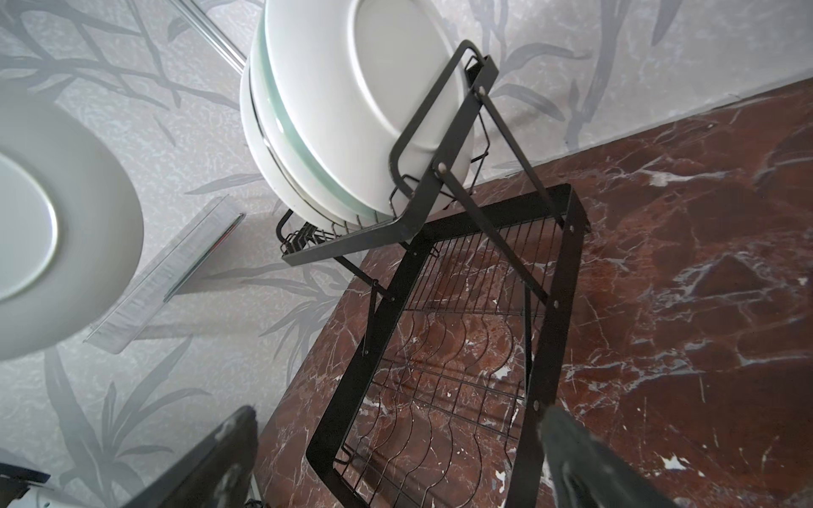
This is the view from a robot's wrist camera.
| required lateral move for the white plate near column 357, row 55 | left |
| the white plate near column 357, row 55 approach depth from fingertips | 149 mm |
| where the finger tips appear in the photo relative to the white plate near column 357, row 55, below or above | below |
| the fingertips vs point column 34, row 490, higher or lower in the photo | higher |
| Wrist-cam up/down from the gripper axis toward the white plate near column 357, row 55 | up |
